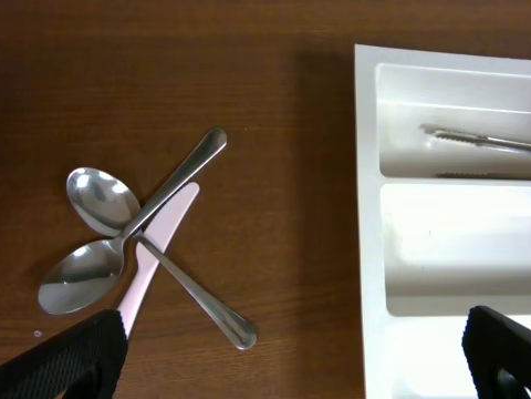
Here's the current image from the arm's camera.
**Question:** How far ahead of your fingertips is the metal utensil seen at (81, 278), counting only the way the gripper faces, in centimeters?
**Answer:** 14.1cm.

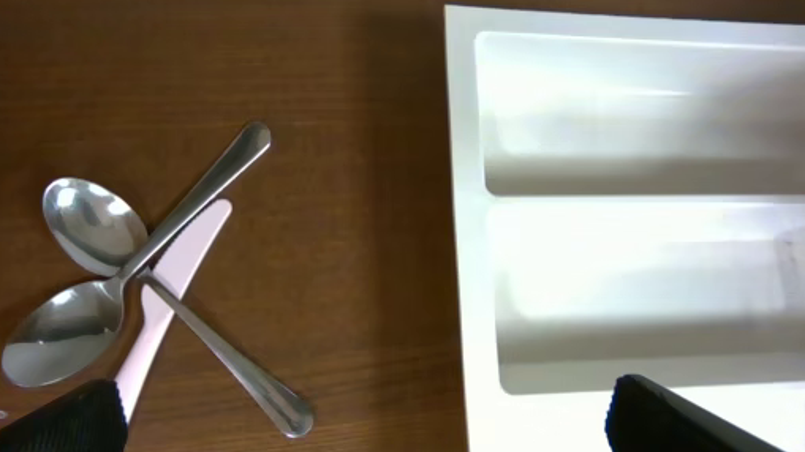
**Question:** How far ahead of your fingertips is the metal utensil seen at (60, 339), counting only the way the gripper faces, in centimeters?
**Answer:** 13.9cm.

